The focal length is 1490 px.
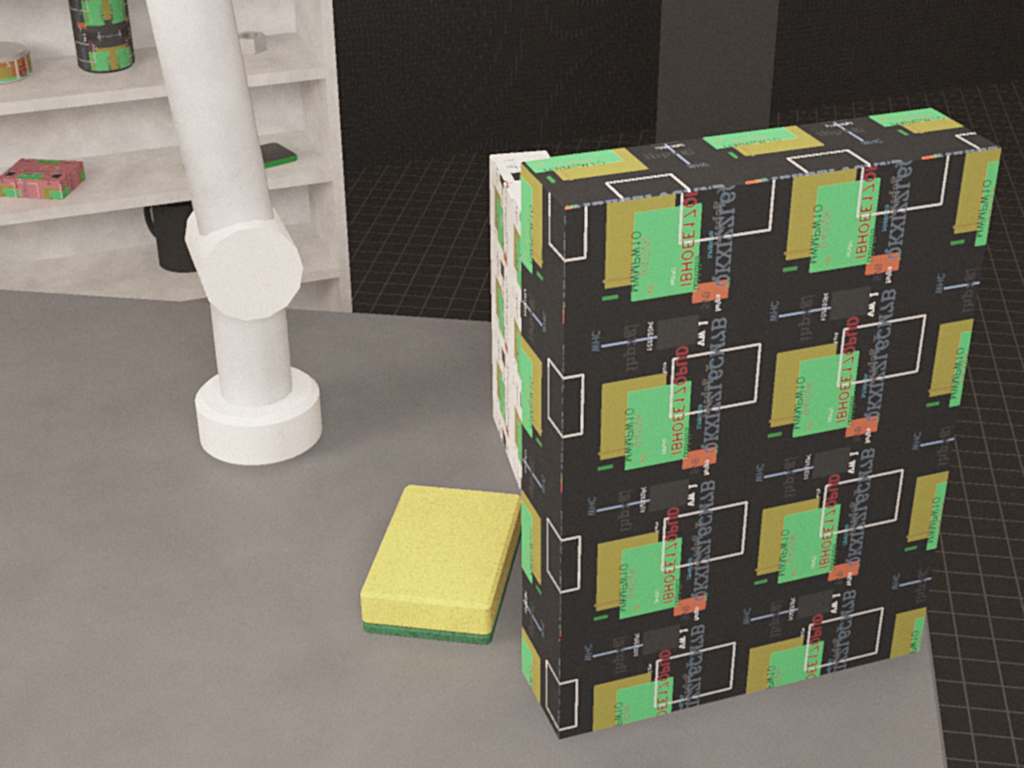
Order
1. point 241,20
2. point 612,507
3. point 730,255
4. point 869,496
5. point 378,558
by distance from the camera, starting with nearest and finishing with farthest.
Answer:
point 730,255 < point 612,507 < point 869,496 < point 378,558 < point 241,20

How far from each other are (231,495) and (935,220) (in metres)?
0.451

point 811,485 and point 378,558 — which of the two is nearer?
point 811,485

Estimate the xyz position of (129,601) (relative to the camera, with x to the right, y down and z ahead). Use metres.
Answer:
(-0.205, 0.117, 0.799)

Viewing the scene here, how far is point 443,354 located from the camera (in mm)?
1041

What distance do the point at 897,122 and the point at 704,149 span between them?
0.094 m

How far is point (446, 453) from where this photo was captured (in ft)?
3.041

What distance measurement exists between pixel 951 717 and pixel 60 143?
1390 millimetres

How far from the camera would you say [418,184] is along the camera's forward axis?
3200 millimetres

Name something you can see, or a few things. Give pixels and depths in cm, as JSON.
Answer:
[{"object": "sponge", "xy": [443, 565], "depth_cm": 78.2}]

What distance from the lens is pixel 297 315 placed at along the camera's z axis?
109.5cm

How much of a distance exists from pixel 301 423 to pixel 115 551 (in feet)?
0.455

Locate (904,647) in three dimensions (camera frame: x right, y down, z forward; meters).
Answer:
(0.198, 0.133, 0.753)

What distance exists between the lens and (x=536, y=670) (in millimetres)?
721

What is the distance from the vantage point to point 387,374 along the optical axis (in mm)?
1016

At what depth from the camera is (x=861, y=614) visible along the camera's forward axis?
73.1 cm

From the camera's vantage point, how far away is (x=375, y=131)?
10.703ft

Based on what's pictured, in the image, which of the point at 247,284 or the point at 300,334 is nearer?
the point at 247,284
